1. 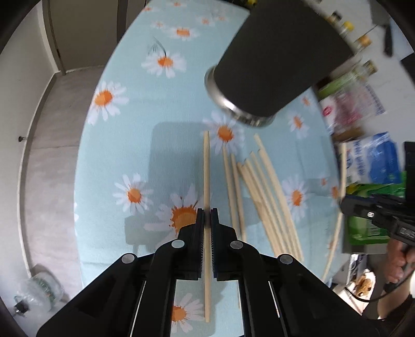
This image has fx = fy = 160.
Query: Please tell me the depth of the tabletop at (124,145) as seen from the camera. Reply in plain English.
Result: It's 13.8 centimeters away.
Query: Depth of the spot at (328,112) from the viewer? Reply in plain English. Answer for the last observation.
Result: Estimated at 27.1 centimeters.
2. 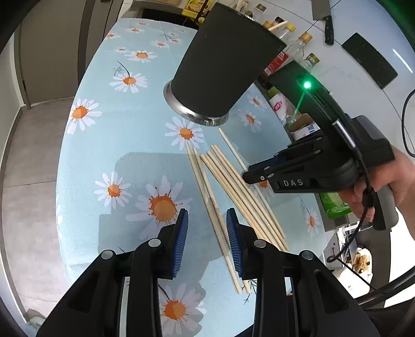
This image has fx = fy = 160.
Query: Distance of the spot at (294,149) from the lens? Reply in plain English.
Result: The camera is 17.5 centimeters from the spot at (294,149).
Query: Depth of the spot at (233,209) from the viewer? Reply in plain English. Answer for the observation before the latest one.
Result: It's roughly 16.1 centimeters from the lens.
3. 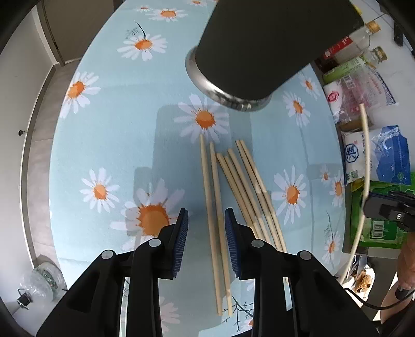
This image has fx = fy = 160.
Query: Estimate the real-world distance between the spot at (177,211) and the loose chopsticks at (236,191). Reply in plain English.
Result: Roughly 5.7 centimeters.
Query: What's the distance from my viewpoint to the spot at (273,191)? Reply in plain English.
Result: Depth: 16.4 centimeters.
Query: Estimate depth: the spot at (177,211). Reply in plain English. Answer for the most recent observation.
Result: Roughly 13.1 centimeters.
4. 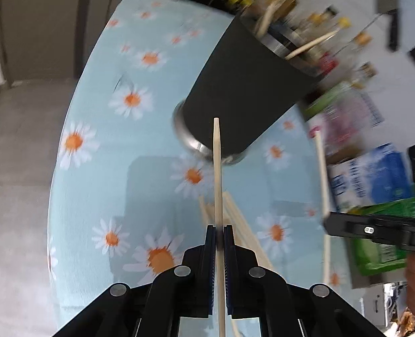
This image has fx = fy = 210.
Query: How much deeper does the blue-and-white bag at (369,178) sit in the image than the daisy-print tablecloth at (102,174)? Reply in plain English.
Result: Looks like 9.7 centimeters.
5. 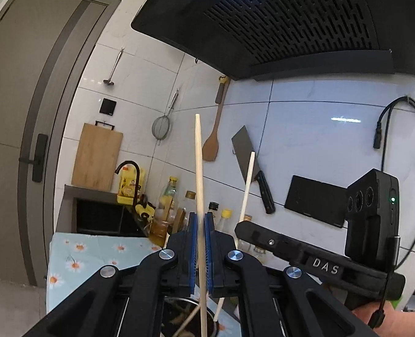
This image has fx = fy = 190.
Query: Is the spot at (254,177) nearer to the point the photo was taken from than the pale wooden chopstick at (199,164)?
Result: nope
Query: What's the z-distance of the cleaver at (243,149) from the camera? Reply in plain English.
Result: Approximately 60.0 centimeters.
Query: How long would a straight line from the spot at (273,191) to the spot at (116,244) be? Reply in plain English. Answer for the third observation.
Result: They're about 16.4 centimeters apart.
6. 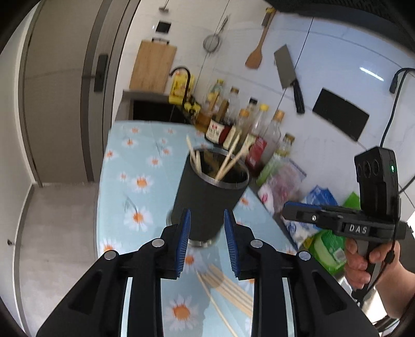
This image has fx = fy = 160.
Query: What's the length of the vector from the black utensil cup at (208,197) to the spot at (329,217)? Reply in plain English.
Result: The distance is about 15.6 centimeters.
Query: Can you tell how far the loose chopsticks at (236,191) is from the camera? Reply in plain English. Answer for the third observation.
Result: Roughly 14.7 centimeters from the viewpoint.
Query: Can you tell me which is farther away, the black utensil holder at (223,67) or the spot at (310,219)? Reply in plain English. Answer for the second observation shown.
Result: Probably the spot at (310,219).
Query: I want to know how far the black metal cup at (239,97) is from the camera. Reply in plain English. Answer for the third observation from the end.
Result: About 18.1 centimeters.
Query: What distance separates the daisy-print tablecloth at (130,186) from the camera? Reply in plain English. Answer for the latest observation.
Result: That's 35.4 centimeters.
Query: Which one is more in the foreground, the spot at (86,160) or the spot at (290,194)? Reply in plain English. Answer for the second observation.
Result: The spot at (86,160) is closer.
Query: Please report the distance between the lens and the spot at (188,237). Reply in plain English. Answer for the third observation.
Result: 13.0 centimeters.
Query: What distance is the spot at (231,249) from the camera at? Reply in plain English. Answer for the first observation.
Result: That's 7.8 centimeters.
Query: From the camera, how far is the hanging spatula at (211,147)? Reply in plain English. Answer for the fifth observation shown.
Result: The hanging spatula at (211,147) sits about 73.0 centimeters away.
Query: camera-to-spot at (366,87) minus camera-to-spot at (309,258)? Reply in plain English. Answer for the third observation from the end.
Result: Around 8.7 centimeters deeper.
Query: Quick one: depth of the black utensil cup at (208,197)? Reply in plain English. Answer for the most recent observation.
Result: Close to 21.8 centimeters.
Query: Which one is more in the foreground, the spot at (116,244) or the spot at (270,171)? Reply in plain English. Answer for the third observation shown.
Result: The spot at (116,244) is in front.
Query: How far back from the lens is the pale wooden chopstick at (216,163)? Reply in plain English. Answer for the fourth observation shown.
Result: Looks like 13.7 centimeters.
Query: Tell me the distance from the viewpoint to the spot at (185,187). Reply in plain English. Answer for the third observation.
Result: That's 13.5 centimeters.
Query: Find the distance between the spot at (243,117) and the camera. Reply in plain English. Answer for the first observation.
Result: Its depth is about 18.7 centimeters.
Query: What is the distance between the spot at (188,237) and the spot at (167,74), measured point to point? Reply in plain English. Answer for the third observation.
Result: 16.3 centimeters
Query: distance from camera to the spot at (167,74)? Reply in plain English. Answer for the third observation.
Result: 14.3 centimeters or so.
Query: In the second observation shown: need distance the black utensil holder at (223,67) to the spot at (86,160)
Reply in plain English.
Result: Close to 18.0 centimeters.
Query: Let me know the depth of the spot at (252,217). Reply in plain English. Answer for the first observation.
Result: Somewhere near 16.7 centimeters.
